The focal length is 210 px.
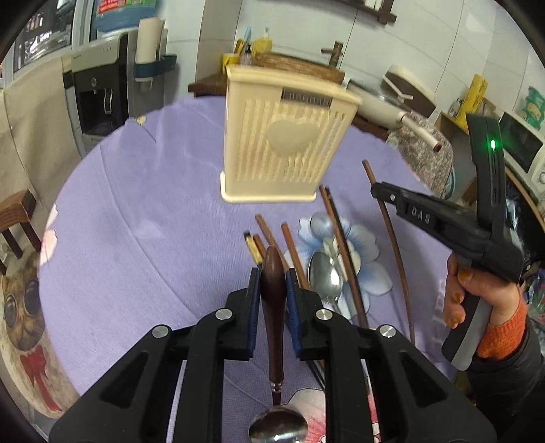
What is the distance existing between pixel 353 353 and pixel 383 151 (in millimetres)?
538

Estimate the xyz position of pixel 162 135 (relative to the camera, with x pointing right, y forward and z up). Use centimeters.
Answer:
(-21.0, 33.9, 16.4)

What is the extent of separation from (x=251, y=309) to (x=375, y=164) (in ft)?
1.437

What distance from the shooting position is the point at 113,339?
0.411ft

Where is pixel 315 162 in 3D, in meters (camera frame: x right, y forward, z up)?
(0.053, 0.247, 0.071)

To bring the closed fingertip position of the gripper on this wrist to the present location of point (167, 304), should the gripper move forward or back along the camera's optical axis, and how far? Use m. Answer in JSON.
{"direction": "forward", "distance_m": 0.034}

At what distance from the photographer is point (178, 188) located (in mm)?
260

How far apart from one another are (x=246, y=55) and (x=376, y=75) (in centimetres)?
70.4

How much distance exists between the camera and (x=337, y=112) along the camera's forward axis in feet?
0.636

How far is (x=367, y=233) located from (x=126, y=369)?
295mm

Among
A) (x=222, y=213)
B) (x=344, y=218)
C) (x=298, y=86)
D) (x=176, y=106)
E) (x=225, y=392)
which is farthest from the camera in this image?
(x=176, y=106)

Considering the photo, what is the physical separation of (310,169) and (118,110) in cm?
73.9

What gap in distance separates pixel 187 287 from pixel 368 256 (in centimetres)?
21.6

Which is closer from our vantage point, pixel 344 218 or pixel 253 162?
pixel 253 162

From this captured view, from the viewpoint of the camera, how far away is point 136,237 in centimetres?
20.0

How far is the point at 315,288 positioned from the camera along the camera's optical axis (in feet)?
0.651

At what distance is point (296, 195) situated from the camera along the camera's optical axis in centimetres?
28.6

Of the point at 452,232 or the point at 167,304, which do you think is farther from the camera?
the point at 167,304

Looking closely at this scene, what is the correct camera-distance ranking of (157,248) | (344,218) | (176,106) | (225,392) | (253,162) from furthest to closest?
(176,106)
(344,218)
(253,162)
(157,248)
(225,392)

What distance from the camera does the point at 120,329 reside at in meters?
0.134

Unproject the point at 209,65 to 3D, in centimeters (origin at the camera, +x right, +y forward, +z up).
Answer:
(-28.3, 72.1, 69.2)

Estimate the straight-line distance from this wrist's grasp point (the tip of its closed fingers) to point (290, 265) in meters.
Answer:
0.091

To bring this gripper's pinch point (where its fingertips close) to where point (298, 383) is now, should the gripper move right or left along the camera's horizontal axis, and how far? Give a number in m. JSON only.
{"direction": "right", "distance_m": 0.023}

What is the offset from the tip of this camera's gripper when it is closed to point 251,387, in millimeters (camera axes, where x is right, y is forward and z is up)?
(-17, 1, -103)

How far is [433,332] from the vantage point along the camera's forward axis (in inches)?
6.92

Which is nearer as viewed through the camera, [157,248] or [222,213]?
[157,248]

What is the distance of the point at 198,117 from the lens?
0.404 meters
